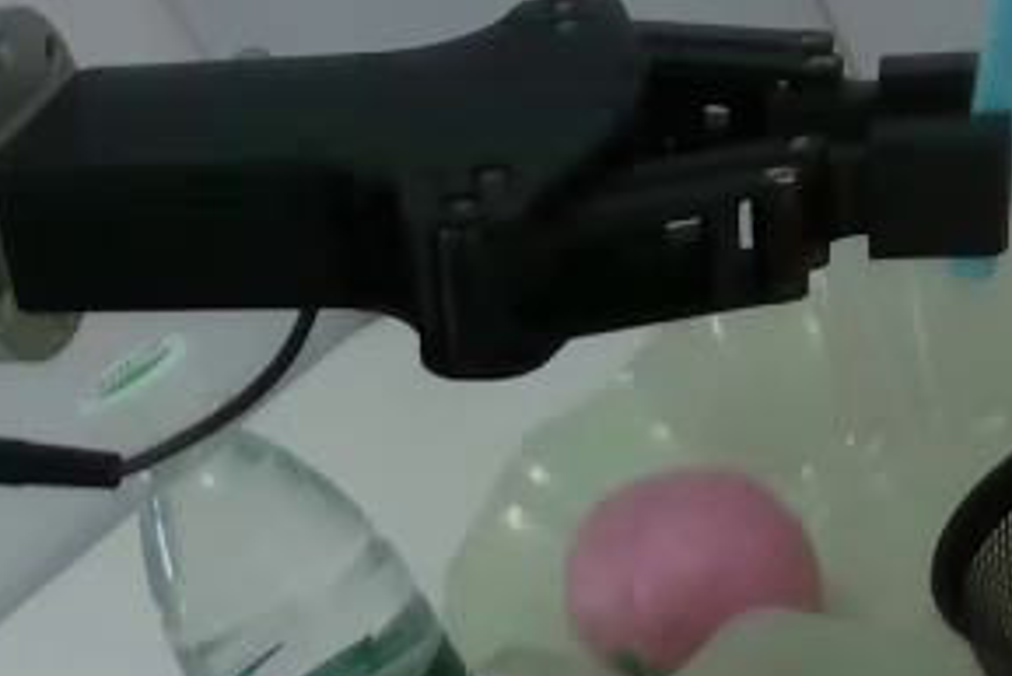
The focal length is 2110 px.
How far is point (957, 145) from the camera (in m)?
0.330
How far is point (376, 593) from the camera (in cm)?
50.6
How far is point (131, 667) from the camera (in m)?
0.846
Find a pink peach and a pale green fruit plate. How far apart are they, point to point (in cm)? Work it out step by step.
Pink peach: at (691, 565), depth ≈ 55.2 cm
Pale green fruit plate: at (978, 397), depth ≈ 62.0 cm
Offset in the image plane ≈ 10.8 cm
Depth offset = 62.0 − 55.2 = 6.8 cm
Straight-line distance = √(offset in the image plane² + depth offset²) = √(10.8² + 6.8²) = 12.8 cm
